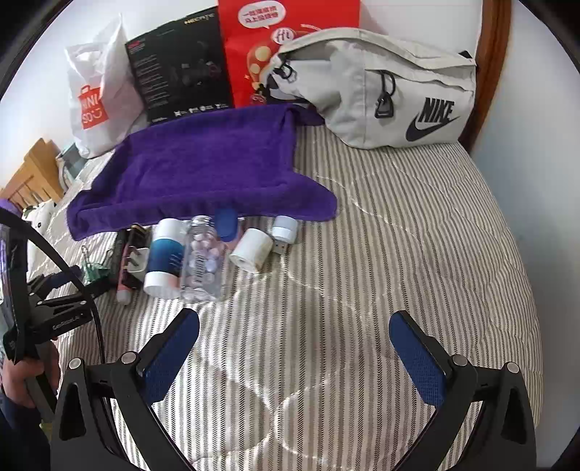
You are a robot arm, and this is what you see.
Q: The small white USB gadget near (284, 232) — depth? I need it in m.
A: 0.202m
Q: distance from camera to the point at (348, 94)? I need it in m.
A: 0.228m
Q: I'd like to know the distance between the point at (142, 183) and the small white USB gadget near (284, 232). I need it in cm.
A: 25.2cm
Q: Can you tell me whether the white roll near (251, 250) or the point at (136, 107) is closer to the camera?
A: the white roll near (251, 250)
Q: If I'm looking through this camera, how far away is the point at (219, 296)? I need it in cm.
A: 19.2cm
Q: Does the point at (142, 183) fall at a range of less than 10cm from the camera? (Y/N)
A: N
